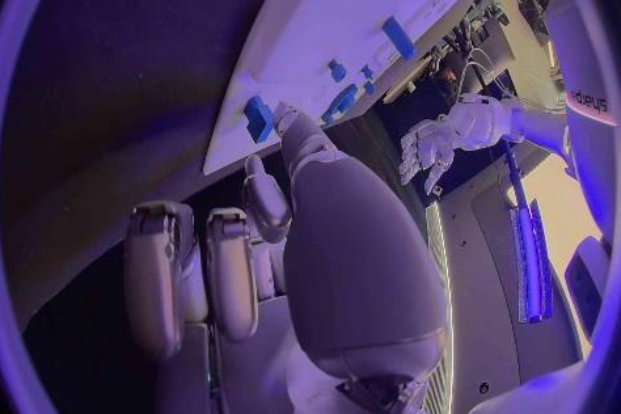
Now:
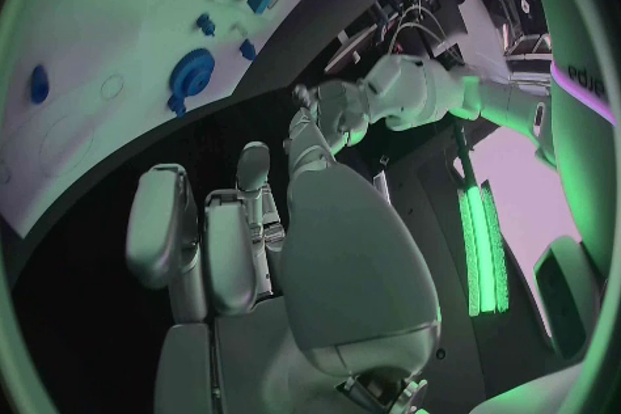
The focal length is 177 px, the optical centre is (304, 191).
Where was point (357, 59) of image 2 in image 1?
[412, 89]
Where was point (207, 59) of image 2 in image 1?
[354, 92]
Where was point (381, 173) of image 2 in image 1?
[434, 204]
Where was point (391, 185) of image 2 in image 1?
[443, 216]
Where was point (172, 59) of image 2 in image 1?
[340, 87]
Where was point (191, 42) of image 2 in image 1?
[351, 79]
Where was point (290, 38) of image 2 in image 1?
[383, 79]
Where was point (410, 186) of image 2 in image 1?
[464, 217]
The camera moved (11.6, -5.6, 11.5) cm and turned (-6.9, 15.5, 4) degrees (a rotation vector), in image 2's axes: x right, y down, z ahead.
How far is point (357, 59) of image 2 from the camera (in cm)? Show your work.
Match in image 1: (412, 89)
Lens distortion: too large to triangulate
Estimated depth ≈ 184.2 cm
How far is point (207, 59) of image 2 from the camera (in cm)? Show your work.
Match in image 1: (354, 92)
Lens distortion: too large to triangulate
Estimated depth ≈ 17.1 cm
